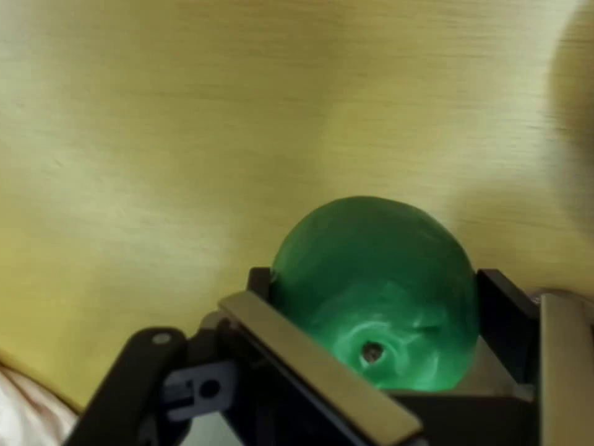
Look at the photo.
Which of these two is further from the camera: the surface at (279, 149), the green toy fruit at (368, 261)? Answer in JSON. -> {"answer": "surface at (279, 149)"}
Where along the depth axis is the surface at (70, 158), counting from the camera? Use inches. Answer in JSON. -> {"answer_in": 11.7}
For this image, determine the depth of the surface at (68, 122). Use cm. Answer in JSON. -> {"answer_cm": 28.5}
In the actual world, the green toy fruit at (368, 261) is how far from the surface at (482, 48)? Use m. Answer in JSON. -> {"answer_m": 0.170}
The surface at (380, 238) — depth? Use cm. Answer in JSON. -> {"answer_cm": 13.7}
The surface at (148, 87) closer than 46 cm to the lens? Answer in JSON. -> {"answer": true}
